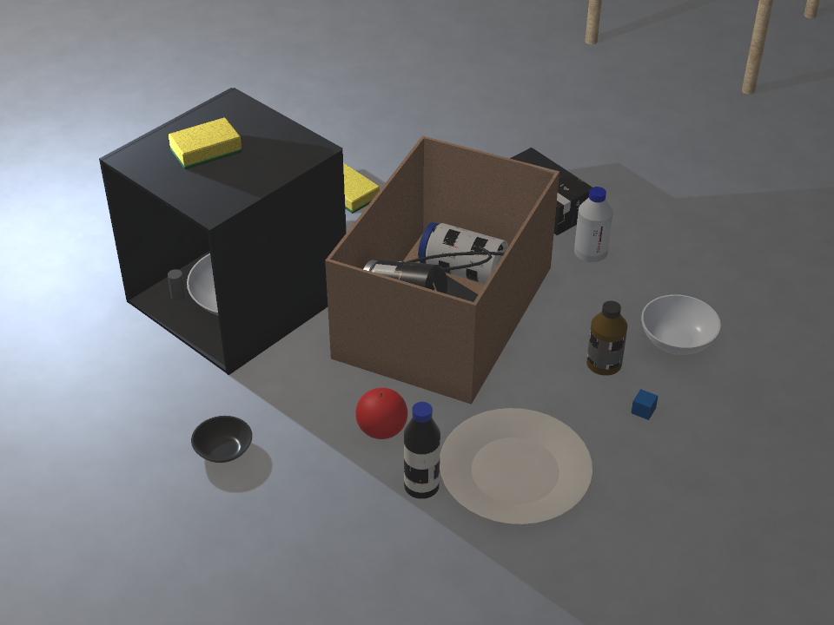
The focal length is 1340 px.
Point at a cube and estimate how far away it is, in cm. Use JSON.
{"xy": [644, 404], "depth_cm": 217.1}
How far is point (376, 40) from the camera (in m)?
3.059
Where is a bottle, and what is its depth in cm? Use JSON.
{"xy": [593, 226], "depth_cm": 242.6}
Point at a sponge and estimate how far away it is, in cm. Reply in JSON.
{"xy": [205, 143], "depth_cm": 216.4}
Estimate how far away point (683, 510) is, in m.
2.048
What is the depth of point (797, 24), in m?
3.114
